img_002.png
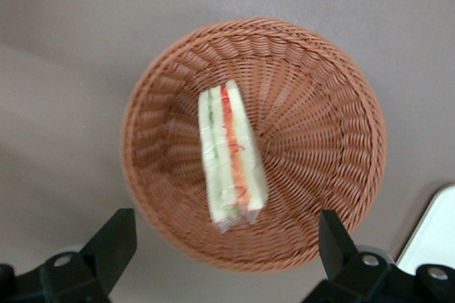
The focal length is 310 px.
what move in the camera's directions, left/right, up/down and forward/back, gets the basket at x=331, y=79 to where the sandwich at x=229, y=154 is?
110 millimeters left, 78 millimeters down, 46 millimeters back
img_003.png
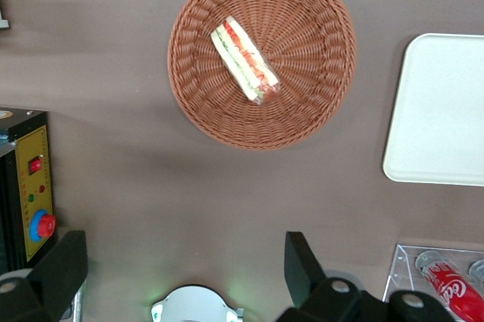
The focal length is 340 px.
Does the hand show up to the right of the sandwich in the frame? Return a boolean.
false
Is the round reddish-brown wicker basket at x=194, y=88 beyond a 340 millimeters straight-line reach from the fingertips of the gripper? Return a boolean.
true
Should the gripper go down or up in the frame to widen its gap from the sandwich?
down
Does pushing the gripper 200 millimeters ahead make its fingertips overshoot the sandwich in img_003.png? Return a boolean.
false
